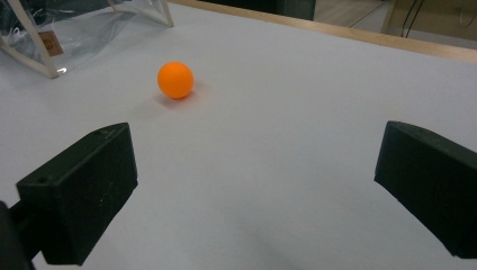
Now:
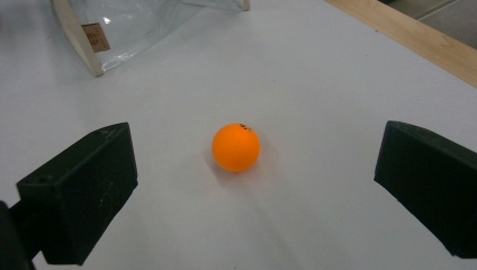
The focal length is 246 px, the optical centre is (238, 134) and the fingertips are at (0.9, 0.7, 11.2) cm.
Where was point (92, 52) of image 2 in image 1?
[48, 56]
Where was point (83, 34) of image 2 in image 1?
[40, 40]
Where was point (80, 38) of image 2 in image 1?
[37, 44]
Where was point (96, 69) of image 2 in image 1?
[52, 71]
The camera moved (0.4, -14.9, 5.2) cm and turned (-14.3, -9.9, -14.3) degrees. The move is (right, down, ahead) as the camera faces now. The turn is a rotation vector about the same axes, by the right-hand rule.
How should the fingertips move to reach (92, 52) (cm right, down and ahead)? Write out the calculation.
Match in image 1: (48, 56)
Lens distortion: small
Without the rotation = (48, 56) rotated by (14.3, 9.9, 14.3) degrees = (120, -48)
Disparity in y = -48 − 52 = -100 px
Pixels from centre = -48 − 134 = -182 px
Depth = (focal length × move down − pixels from centre × move ahead) / disparity = (246 × (-14.9) − (-182) × 5.2) / (-100) = (-3665.4 − (-946.4)) / (-100) = -2719 / (-100) = 27.2 cm
Right of the camera ≈ -16.3 cm
Down from the camera ≈ -9.2 cm
From the fingertips = (right, down, depth) − fingertips = (-16.3, -9.2, 27.2) − (0.9, 0.7, 11.2) = (-17.2, -9.9, 16.0) cm
Between the fingers? no
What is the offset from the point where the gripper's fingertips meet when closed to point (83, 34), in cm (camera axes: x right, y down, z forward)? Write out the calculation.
Match in image 1: (40, 40)
Lens distortion: small
Without the rotation = (40, 40) rotated by (14.3, 9.9, 14.3) degrees = (114, -68)
Disparity in y = -68 − 34 = -102 px
Pixels from centre = -68 − 134 = -202 px
Depth = (focal length × move down − pixels from centre × move ahead) / disparity = (246 × (-14.9) − (-202) × 5.2) / (-102) = (-3665.4 − (-1050.4)) / (-102) = -2615 / (-102) = 25.6 cm
Right of the camera ≈ -16.2 cm
Down from the camera ≈ -10.6 cm
From the fingertips = (right, down, depth) − fingertips = (-16.2, -10.6, 25.6) − (0.9, 0.7, 11.2) = (-17.1, -11.3, 14.4) cm
Between the fingers? no
